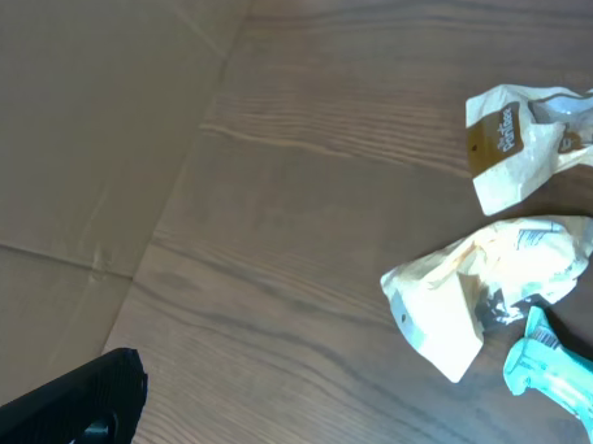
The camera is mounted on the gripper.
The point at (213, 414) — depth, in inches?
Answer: ~20.7 inches
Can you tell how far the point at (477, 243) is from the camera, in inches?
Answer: ~14.9 inches
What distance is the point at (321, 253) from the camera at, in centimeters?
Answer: ~51.6 centimeters
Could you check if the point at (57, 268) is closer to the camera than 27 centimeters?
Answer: no
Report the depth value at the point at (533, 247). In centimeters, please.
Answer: ~35.8 centimeters
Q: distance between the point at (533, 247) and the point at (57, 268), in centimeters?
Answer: ~56.8 centimeters
